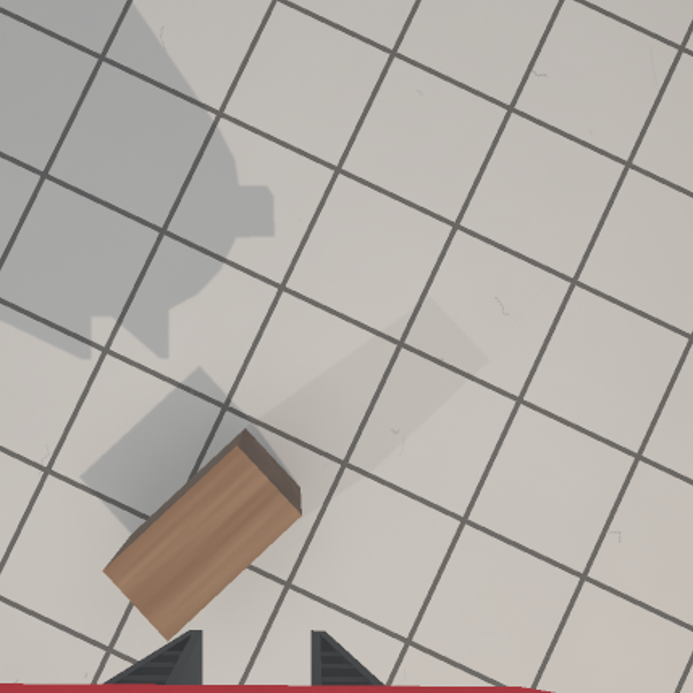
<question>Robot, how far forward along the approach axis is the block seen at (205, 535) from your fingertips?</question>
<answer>approximately 7.7 cm</answer>
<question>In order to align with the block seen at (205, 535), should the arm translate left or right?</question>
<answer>left</answer>
